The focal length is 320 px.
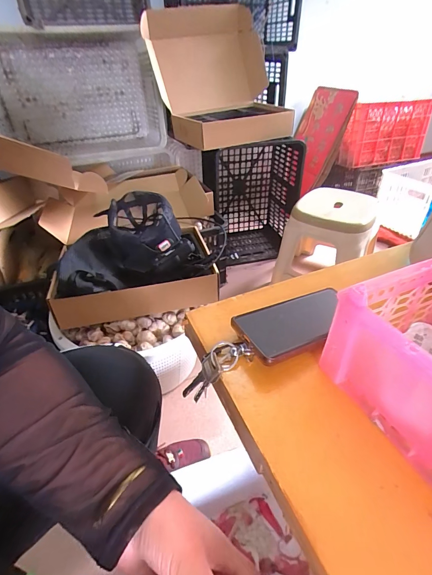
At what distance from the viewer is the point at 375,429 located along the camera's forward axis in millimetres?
281

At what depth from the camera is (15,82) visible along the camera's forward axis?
41.94 inches

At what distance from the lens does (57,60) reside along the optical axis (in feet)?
3.419

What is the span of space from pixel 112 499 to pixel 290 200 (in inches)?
48.07

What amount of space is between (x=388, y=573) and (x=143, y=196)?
784mm

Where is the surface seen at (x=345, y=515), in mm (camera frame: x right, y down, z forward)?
(94, 166, 233)

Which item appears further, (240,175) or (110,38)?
(240,175)

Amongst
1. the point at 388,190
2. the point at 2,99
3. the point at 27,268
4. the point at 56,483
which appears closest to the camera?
the point at 56,483

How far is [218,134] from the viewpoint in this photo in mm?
906

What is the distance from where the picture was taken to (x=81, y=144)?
4.076 ft

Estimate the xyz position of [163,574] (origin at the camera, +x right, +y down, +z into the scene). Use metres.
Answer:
(-0.036, 0.195, 0.220)

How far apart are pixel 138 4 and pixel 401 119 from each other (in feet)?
4.055

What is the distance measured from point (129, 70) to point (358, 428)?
1.296 m

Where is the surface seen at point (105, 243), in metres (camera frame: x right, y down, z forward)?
(-0.282, -0.114, 0.809)

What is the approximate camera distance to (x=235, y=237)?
4.643 ft

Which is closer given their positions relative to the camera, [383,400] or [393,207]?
[383,400]

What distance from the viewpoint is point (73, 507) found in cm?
25.5

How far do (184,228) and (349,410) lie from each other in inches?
26.10

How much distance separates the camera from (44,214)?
2.740 feet

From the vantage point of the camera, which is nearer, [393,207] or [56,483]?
[56,483]

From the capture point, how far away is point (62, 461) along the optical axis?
26.6 cm

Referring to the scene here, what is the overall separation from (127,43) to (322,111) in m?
0.979

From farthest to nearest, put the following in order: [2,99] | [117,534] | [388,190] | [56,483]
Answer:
[388,190], [2,99], [56,483], [117,534]
